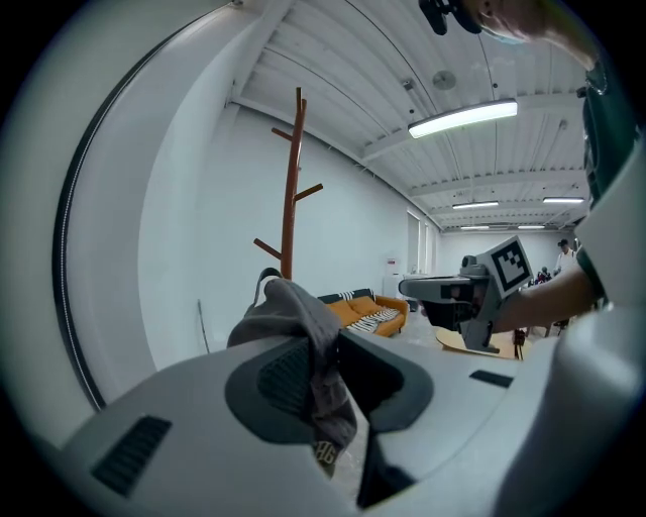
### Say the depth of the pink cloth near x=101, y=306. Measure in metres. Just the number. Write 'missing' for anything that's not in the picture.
missing

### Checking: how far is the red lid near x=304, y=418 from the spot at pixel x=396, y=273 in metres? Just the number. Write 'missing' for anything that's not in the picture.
missing

### What is the distance between the camera and the spot at pixel x=220, y=346 in metres? Just the number.
1.14

### Is the spot at pixel x=317, y=207 nearer to the point the photo was taken from than the spot at pixel x=192, y=213? Return a boolean.
false

